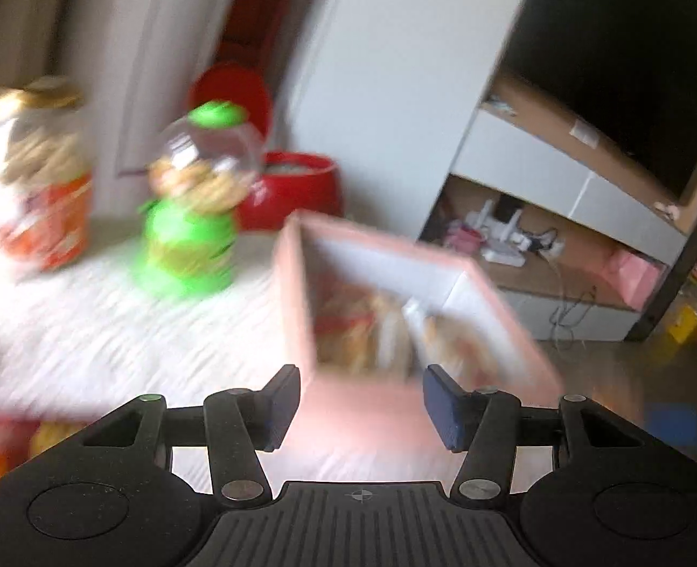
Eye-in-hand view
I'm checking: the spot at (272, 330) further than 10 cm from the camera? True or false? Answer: True
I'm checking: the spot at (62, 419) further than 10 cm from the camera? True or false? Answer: True
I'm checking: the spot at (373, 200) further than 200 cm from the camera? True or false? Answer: False
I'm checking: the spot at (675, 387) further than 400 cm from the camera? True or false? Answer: False
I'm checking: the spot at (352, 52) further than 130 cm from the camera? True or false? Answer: False
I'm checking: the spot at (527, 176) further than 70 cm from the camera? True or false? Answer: True
